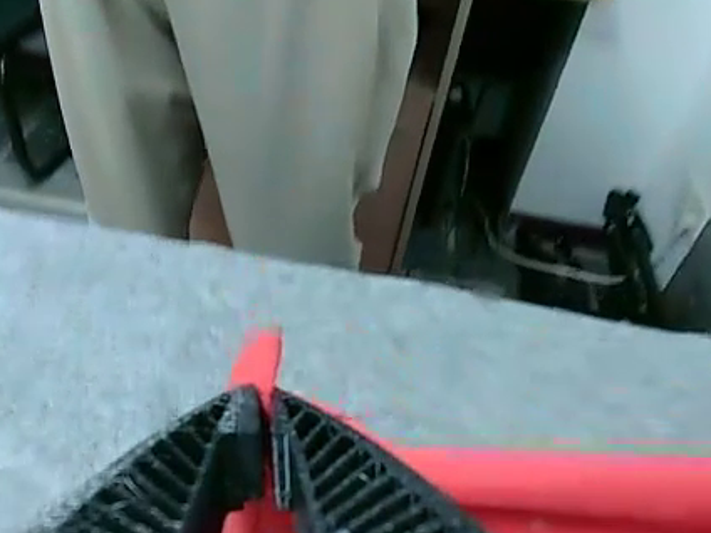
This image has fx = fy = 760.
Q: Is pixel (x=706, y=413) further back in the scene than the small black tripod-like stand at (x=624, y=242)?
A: no
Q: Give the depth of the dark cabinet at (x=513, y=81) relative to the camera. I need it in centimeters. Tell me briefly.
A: Around 146.2 cm.
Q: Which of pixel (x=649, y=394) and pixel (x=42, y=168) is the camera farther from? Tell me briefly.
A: Pixel (x=42, y=168) is the farther one.
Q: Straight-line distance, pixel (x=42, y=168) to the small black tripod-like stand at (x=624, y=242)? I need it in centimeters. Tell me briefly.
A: 143.3 cm
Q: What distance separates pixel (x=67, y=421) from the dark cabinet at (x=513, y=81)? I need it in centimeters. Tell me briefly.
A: Around 118.3 cm.
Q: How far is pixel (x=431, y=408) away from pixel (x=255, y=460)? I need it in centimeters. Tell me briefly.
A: Roughly 42.3 cm in a straight line.
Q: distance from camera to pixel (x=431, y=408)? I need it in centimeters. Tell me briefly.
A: Depth: 53.6 cm.
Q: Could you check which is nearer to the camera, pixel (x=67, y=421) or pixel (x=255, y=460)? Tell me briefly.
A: That would be pixel (x=255, y=460).
